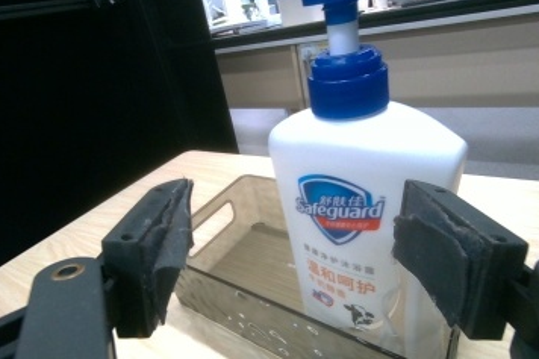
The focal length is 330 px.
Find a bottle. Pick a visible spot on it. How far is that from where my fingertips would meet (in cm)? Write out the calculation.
Where the fingertips would meet: pixel (290, 196), depth ≈ 11.2 cm
Bottle: pixel (359, 143), depth ≈ 14.1 cm
Forward = object depth − fingertip depth = 14.1 − 11.2 = 2.9 cm
Right of the fingertips ≈ 3.2 cm
Down from the fingertips ≈ -2.1 cm
Straight-line distance = √(forward² + right² + down²) = √(2.9² + 3.2² + (-2.1)²) = 4.8 cm
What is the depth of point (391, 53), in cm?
146.0
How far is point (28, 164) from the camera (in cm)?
118.6
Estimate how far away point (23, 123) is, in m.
1.163
